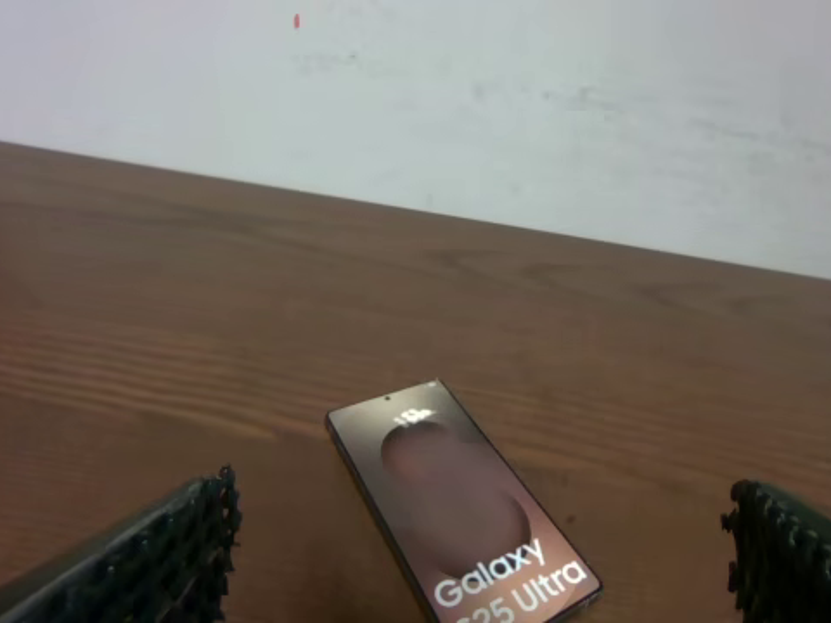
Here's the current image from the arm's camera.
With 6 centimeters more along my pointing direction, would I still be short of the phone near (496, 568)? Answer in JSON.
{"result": true}
